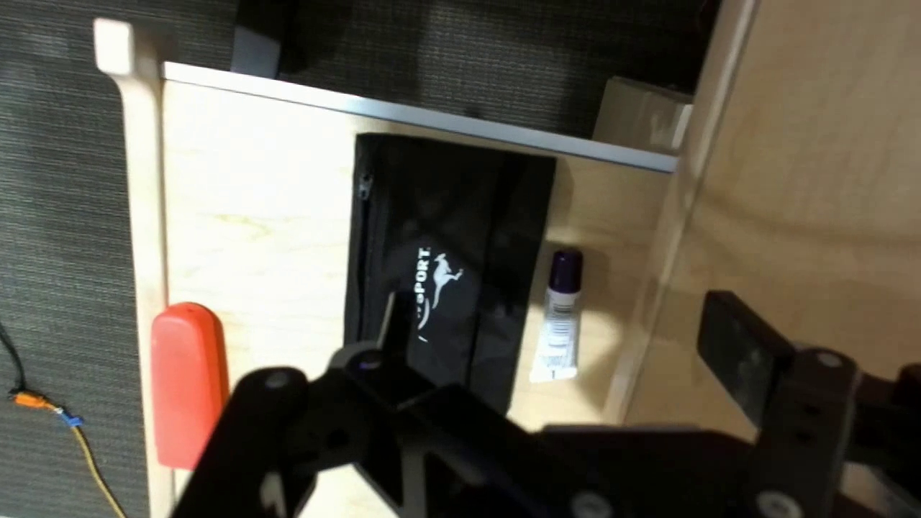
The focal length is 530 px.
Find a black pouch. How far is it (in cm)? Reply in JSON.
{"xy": [445, 230], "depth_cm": 27.6}
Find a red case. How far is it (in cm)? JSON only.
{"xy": [186, 388], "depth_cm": 32.7}
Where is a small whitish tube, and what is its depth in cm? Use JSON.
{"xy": [557, 323], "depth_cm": 29.2}
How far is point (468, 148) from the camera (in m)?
0.263
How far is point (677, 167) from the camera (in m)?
0.218
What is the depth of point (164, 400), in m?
0.331
